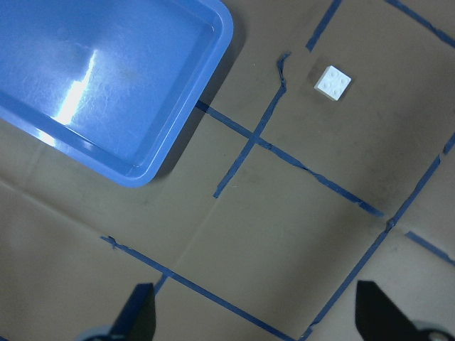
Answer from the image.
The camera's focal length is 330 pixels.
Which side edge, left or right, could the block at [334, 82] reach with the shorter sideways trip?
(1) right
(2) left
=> (1)
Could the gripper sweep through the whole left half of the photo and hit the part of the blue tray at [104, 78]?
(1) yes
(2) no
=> (1)
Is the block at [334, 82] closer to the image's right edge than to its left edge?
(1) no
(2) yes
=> (2)
